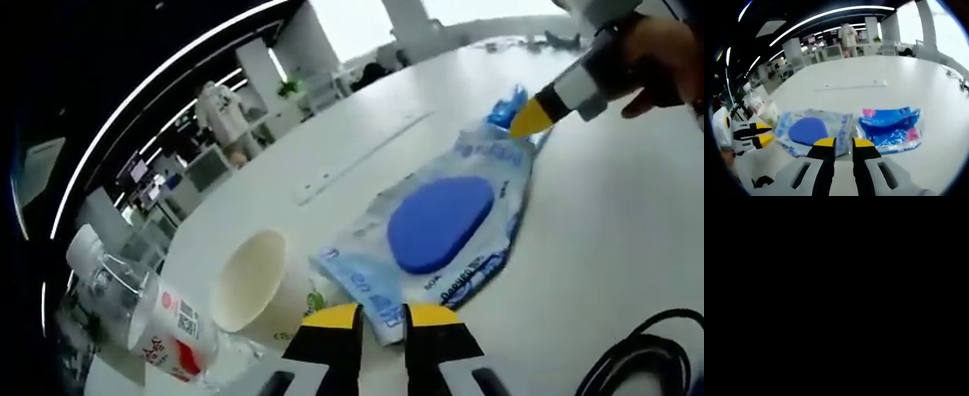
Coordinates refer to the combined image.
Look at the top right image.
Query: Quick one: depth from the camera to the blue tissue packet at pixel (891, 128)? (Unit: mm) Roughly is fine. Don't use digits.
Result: One hundred thirty-eight millimetres.
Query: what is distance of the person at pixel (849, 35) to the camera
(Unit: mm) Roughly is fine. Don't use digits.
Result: One thousand eight hundred fifty-one millimetres.
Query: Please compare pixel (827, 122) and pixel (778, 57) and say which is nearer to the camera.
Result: Pixel (827, 122).
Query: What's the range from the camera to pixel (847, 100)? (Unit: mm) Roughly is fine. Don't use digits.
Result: Two hundred sixty-two millimetres.
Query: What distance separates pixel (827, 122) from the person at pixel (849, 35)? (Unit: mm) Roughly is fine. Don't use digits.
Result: Two thousand four hundred forty-five millimetres.
